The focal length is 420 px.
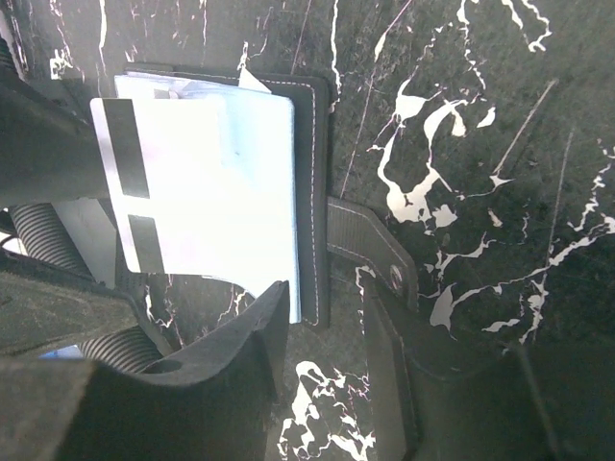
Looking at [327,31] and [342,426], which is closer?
[327,31]

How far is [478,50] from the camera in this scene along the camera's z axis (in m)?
0.10

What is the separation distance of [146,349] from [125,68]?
200 millimetres

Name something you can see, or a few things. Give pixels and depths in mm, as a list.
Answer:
- card holder (310, 192): 156 mm

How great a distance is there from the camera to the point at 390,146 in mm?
129

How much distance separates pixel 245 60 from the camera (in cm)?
16.8

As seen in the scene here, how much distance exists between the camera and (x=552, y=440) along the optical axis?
3.2cm

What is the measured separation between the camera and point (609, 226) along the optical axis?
9.1cm

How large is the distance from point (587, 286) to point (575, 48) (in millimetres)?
56

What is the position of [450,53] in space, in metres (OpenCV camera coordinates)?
(0.037, -0.046, 0.107)

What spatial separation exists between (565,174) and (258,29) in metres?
0.12

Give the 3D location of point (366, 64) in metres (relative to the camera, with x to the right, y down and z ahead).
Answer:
(0.018, -0.051, 0.127)

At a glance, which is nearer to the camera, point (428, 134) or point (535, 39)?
point (535, 39)

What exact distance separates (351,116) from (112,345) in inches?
10.95

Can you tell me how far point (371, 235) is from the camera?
5.70 inches

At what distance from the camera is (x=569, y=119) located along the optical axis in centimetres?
9.1

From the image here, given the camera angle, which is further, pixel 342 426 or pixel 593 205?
pixel 342 426

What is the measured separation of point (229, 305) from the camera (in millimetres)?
242
